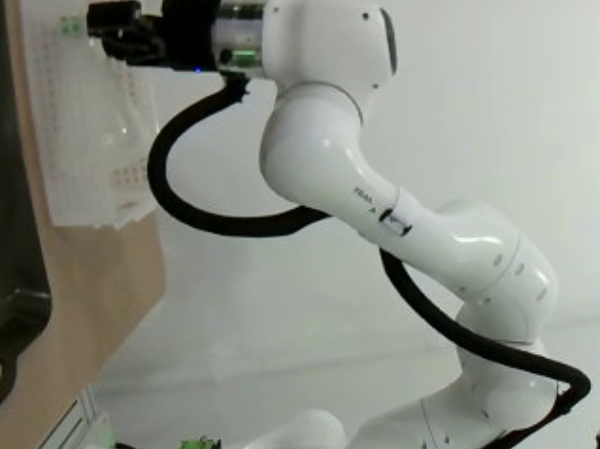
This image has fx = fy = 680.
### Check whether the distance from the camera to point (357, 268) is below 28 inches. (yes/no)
no

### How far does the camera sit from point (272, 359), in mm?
1621 millimetres

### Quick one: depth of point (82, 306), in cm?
72.5 centimetres

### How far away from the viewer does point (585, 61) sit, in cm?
136.2 centimetres

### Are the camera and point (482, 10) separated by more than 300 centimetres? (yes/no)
no

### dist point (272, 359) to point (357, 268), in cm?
31.0 centimetres

